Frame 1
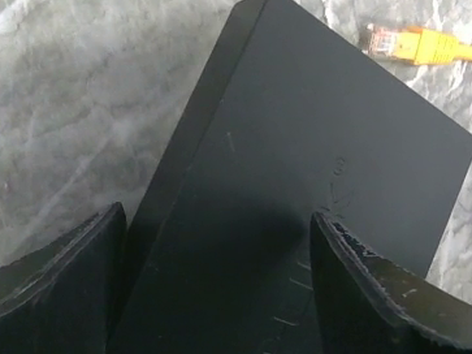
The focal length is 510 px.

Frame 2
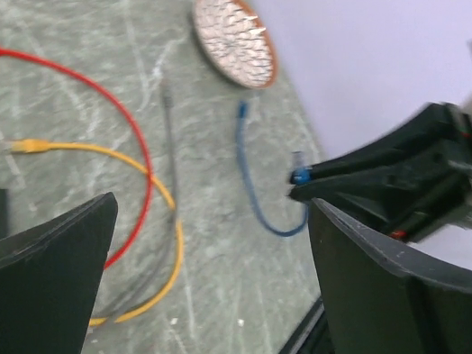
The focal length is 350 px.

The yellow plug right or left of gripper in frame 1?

Right.

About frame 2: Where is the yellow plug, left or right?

Left.

